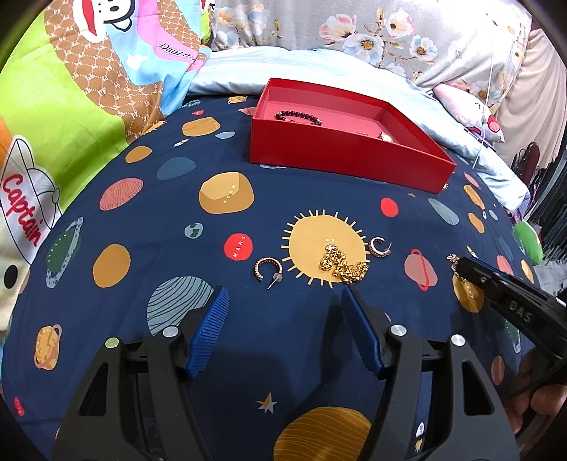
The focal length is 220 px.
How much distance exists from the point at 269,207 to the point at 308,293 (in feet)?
0.251

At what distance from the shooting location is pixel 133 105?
231 mm

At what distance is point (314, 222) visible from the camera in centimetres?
17.0

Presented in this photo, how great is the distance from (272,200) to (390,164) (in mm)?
130

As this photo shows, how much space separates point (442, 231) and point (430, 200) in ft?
0.148

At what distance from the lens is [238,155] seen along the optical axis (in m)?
0.218

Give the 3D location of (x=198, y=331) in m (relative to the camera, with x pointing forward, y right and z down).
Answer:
(0.075, -0.034, 0.040)

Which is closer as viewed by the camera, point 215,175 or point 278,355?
point 278,355

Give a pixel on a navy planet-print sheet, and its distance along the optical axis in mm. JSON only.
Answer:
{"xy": [149, 198], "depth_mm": 163}

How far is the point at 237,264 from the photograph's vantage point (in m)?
0.137

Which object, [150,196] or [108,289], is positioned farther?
[150,196]

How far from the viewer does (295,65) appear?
1.890ft

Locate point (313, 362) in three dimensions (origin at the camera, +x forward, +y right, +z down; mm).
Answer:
(103, 16, 72)

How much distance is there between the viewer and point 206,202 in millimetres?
168

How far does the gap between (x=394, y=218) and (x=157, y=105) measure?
1.241 ft

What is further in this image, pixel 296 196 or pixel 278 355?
pixel 296 196

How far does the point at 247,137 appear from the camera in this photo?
0.247 m

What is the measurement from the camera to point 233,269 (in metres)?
0.134
